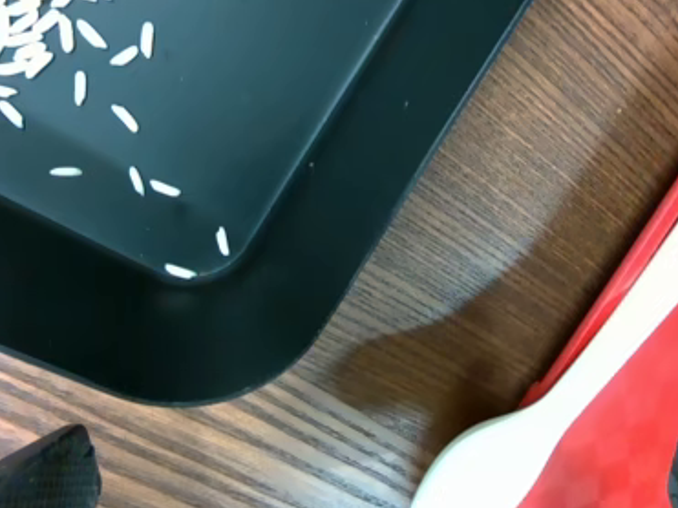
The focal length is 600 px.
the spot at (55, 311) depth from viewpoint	11.0 centimetres
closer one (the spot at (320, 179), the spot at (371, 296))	the spot at (320, 179)
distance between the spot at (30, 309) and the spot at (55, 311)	0.4 centimetres
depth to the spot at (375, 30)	13.7 centimetres
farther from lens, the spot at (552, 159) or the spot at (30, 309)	the spot at (552, 159)
